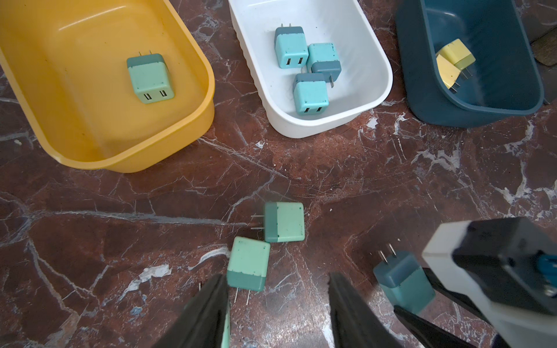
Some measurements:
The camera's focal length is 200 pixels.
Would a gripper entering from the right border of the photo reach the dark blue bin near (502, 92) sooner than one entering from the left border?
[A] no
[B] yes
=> B
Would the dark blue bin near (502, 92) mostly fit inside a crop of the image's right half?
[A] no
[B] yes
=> B
